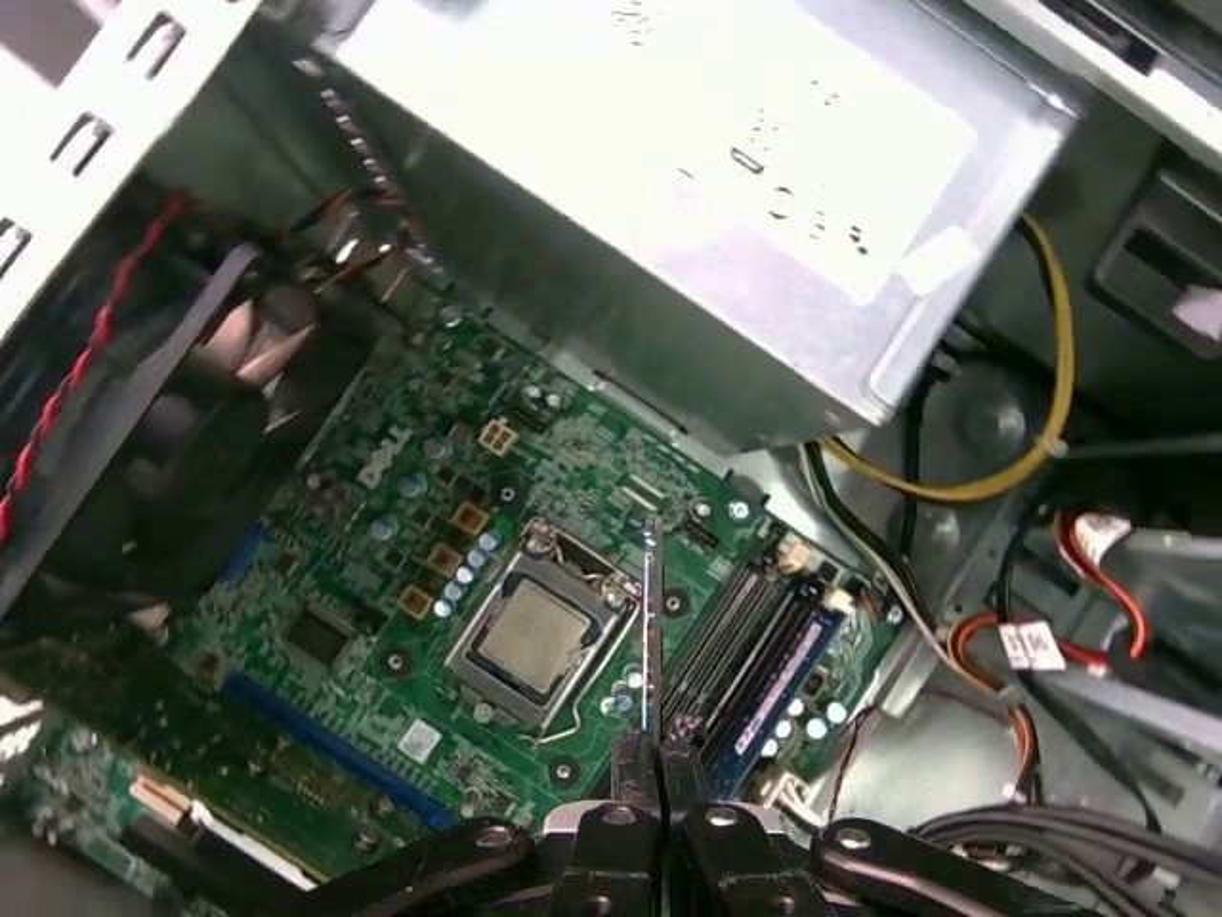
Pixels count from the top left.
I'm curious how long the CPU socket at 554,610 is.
0.067m
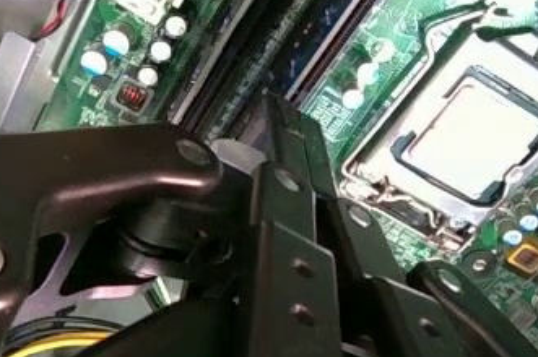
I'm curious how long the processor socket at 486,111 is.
0.071m
